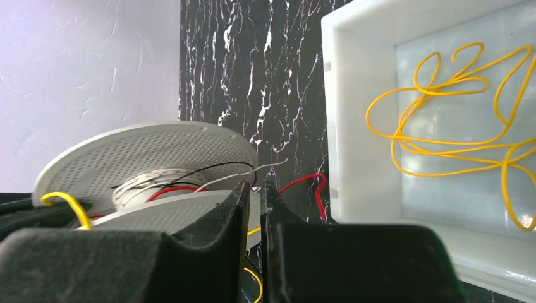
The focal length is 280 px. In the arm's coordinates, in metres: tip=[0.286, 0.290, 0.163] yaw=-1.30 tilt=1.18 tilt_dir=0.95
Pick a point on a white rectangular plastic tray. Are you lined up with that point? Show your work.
White rectangular plastic tray: pixel (382, 35)
Going straight down, the gripper lands at: (348, 174)
Error right in the picture ≈ 0.005 m
Error up in the picture ≈ 0.099 m
Picture right, in the arm's axes = (cos(yaw), sin(yaw)) = (cos(-1.30), sin(-1.30)) = (0.267, -0.964)
Picture up, in the arm's axes = (-sin(yaw), cos(yaw)) = (0.964, 0.267)
Move = error right * picture right + error up * picture up = 0.005 * (0.267, -0.964) + 0.099 * (0.964, 0.267) = (0.097, 0.022) m
Goal = tip + move = (0.286, 0.290) + (0.097, 0.022) = (0.383, 0.312) m
Distance to move = sqrt(0.097^2 + 0.022^2) = 0.099 m
Lined up (within 0.02 m)? 0.099 >= 0.02, so no
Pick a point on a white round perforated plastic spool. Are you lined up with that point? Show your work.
White round perforated plastic spool: pixel (134, 149)
Going straight down, the gripper lands at: (348, 174)
Error right in the picture ≈ -0.101 m
Error up in the picture ≈ 0.018 m
Picture right, in the arm's axes = (cos(yaw), sin(yaw)) = (cos(-1.30), sin(-1.30)) = (0.267, -0.964)
Picture up, in the arm's axes = (-sin(yaw), cos(yaw)) = (0.964, 0.267)
Move = error right * picture right + error up * picture up = -0.101 * (0.267, -0.964) + 0.018 * (0.964, 0.267) = (-0.010, 0.102) m
Goal = tip + move = (0.286, 0.290) + (-0.010, 0.102) = (0.276, 0.392) m
Distance to move = sqrt((-0.010)^2 + 0.102^2) = 0.102 m
Lined up (within 0.02 m)? 0.102 >= 0.02, so no
